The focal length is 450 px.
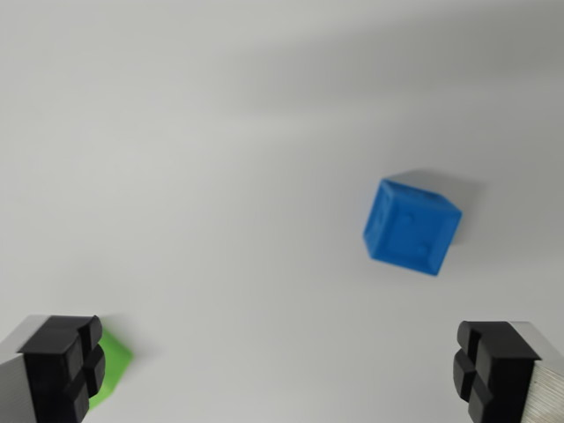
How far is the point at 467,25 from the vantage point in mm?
356

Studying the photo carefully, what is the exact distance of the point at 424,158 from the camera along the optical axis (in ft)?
1.268

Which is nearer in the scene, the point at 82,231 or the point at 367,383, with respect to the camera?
the point at 82,231

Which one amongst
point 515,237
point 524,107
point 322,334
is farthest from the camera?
point 322,334

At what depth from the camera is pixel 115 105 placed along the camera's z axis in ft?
1.255

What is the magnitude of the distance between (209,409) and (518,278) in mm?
333

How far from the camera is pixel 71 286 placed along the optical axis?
0.433 metres

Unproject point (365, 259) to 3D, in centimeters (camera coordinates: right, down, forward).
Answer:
(7.1, 4.3, 41.5)

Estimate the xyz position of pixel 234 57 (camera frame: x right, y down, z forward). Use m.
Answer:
(-0.044, -0.128, 0.368)

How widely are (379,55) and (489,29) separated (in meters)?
0.088

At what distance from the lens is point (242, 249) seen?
0.416m

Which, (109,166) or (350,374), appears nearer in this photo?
(109,166)

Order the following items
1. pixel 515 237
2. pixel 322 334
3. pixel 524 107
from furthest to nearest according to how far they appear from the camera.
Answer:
pixel 322 334, pixel 515 237, pixel 524 107

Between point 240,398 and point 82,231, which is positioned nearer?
point 82,231

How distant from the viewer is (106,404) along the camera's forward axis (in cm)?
47.0

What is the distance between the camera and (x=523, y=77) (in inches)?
14.41

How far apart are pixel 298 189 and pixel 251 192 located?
0.042 metres

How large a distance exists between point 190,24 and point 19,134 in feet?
0.588

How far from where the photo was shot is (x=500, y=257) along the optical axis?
1.346 feet

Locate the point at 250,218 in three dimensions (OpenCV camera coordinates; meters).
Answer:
(-0.035, 0.005, 0.407)

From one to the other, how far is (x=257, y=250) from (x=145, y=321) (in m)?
0.135

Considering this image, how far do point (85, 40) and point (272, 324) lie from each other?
0.301 metres

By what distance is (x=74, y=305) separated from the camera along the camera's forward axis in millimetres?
438
